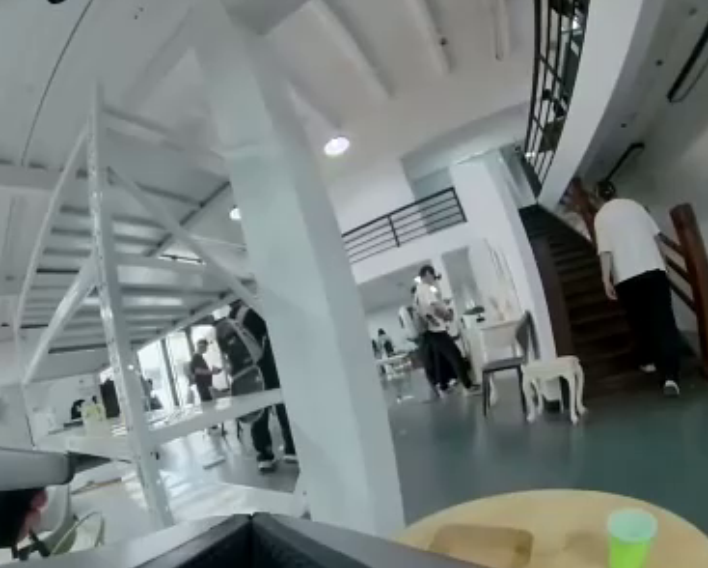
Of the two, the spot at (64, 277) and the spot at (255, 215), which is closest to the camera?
the spot at (255, 215)

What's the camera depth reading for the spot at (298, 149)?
1.0 m

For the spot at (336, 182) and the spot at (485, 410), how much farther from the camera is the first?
4.9 m

